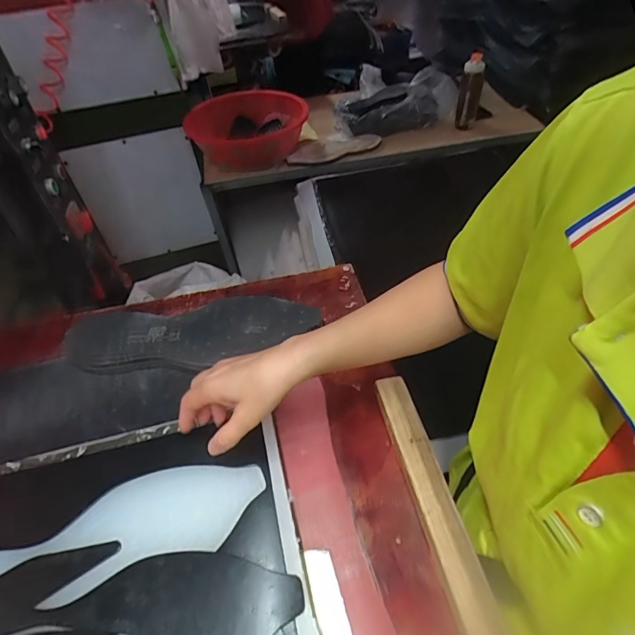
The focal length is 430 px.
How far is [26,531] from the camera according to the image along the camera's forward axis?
1.282 feet

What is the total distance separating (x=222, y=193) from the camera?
57.58 inches

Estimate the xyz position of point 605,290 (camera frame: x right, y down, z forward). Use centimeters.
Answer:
(12.3, -1.2, 18.3)

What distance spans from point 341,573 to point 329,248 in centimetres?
82.3

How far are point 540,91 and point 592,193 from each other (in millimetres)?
1572

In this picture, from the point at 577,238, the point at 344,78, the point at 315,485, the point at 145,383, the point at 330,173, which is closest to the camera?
the point at 577,238

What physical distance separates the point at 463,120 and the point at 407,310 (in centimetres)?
131.3

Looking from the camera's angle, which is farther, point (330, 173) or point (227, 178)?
point (227, 178)

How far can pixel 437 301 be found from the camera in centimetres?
41.7

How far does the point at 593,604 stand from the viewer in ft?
0.662

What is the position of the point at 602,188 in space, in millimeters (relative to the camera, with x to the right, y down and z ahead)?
(149, -67, 224)

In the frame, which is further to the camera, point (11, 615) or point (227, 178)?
point (227, 178)

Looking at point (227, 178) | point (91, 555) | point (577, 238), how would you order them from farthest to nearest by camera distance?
point (227, 178)
point (91, 555)
point (577, 238)

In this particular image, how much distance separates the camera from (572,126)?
0.792 ft

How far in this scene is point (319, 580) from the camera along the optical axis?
37.9 cm

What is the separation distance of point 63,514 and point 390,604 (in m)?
0.307

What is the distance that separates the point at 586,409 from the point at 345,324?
0.756 feet

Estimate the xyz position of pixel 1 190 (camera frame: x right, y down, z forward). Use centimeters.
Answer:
(-48.8, -19.6, 65.9)

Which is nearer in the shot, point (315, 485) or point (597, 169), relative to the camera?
point (597, 169)

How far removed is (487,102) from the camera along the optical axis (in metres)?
1.520

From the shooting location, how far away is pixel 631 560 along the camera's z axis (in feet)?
0.606

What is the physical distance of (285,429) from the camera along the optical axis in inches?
18.92
